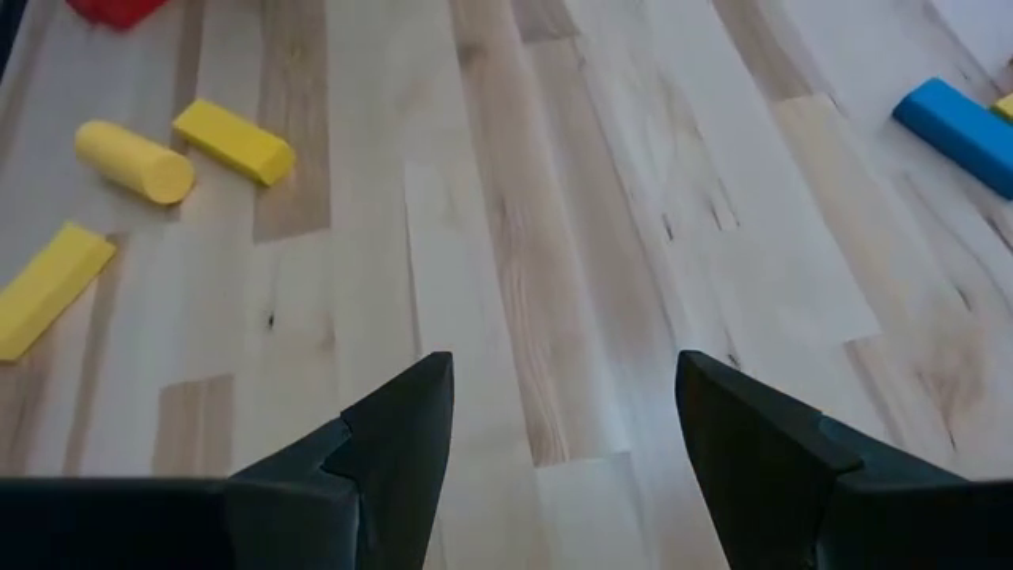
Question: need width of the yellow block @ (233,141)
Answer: 1.1 inches.

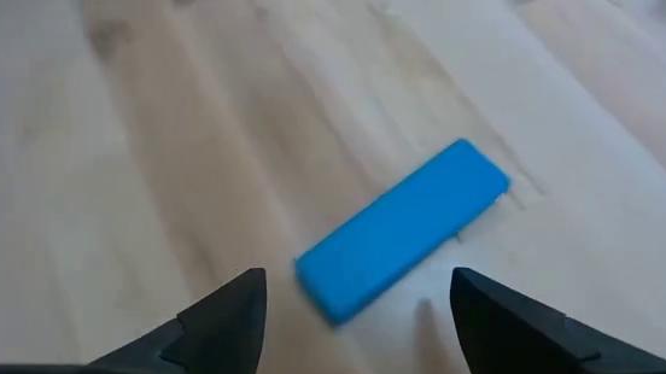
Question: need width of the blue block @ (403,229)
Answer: 1.0 inches.

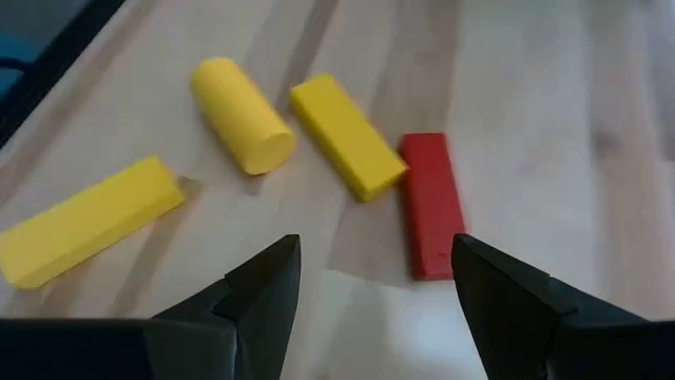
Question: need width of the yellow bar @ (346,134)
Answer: 1.2 inches.

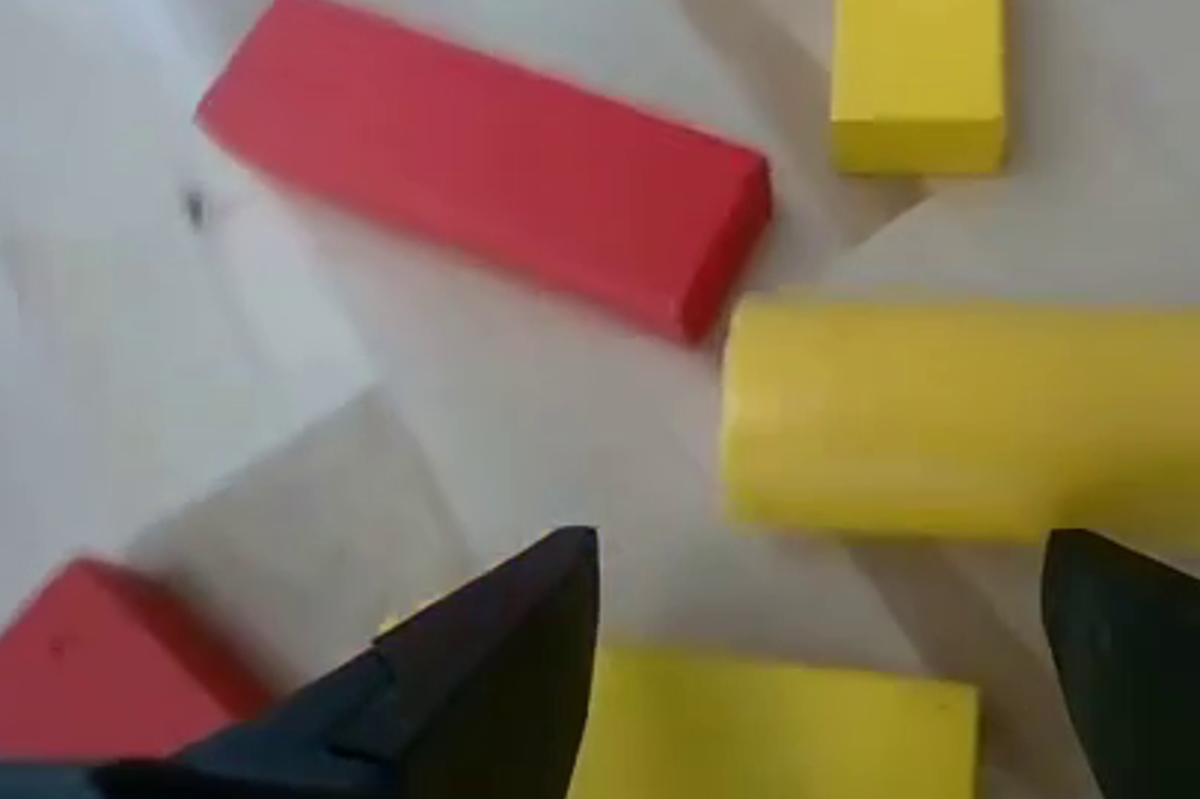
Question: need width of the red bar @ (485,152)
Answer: 1.2 inches.

